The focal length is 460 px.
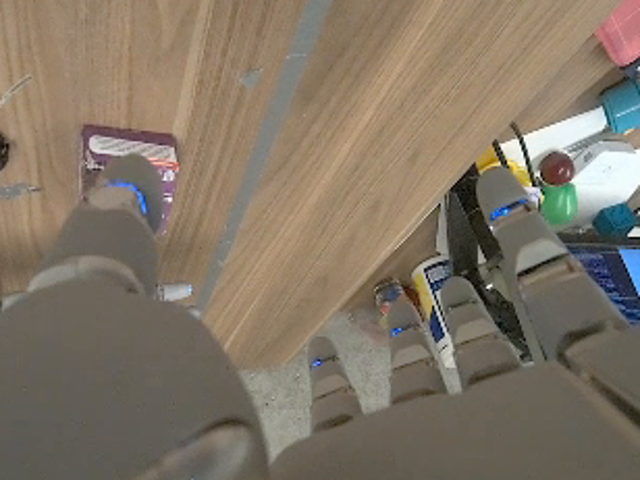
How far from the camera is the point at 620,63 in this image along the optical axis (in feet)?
2.00

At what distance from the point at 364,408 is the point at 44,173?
819mm

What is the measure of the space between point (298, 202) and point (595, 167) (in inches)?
24.79

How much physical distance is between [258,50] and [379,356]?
86.9cm

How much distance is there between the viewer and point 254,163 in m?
0.46

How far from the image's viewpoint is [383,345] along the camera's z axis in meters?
1.13

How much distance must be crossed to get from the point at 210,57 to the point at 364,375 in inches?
33.34

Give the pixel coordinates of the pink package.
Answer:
(119, 146)

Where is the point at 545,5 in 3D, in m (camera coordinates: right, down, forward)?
(0.184, -0.176, 0.407)

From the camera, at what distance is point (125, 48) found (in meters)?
0.33

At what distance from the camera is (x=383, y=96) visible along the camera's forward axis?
1.428ft

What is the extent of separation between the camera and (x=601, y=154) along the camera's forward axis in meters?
0.84

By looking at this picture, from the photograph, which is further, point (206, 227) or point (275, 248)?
point (275, 248)

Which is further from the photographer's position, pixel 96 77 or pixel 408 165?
pixel 408 165

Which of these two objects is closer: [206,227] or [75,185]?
[75,185]

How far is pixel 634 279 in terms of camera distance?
85.9 cm

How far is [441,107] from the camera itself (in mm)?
469

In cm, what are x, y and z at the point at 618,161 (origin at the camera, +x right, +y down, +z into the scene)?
(54.7, -13.0, 89.7)
